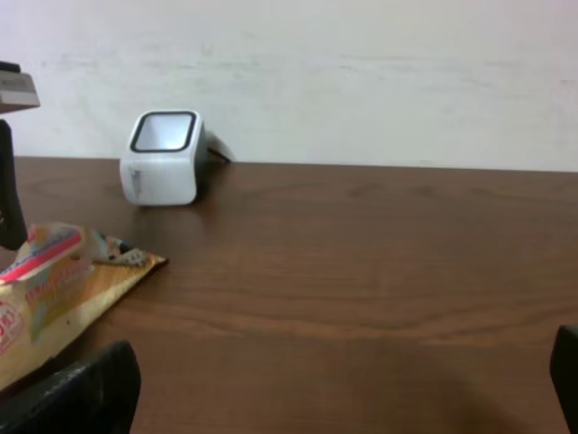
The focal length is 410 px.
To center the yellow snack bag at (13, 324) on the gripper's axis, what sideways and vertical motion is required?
7.7 in to the left and 3.4 in down

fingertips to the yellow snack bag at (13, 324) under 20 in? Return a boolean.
true

